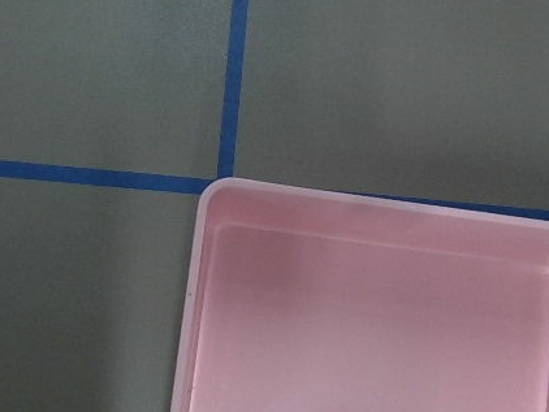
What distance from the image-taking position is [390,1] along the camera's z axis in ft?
1.323

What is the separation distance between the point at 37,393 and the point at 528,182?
33.5 cm

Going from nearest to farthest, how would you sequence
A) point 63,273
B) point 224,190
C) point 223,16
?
1. point 224,190
2. point 63,273
3. point 223,16

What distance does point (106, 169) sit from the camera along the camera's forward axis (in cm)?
36.6

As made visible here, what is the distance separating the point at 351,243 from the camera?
0.376 meters

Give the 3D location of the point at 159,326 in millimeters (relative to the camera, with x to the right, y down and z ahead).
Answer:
(-70, 74, 360)

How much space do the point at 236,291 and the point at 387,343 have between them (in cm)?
9.9

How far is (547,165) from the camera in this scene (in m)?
0.405

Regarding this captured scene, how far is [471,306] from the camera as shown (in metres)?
0.386

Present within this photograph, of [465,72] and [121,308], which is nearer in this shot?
[121,308]

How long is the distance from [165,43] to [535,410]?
1.071 feet

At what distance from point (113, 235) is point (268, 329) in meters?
0.111

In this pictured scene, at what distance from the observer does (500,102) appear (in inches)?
15.97

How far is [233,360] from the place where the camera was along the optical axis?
0.362m

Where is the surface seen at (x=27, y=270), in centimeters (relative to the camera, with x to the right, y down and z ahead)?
(-14.9, 3.9, 35.3)

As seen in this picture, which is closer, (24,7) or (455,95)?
(24,7)

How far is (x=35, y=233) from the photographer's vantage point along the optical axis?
1.168 ft

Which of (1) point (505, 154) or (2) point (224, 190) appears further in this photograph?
(1) point (505, 154)

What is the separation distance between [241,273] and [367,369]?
0.098 meters

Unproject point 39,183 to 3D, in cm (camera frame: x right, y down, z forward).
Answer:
(-14.4, -1.4, 35.9)

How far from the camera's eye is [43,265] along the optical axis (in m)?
0.355

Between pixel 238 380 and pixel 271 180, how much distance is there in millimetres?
125

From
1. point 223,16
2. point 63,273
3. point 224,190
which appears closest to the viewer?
point 224,190
